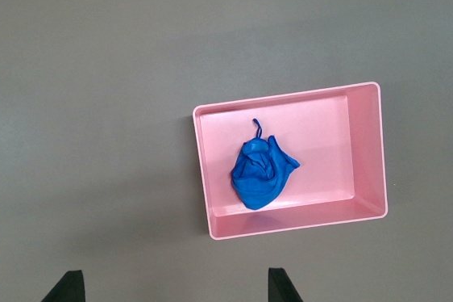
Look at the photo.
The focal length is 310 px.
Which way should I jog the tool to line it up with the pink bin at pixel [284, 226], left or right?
right
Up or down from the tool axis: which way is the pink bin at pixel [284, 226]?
down
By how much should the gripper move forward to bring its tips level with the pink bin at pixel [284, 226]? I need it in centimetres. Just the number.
39.7
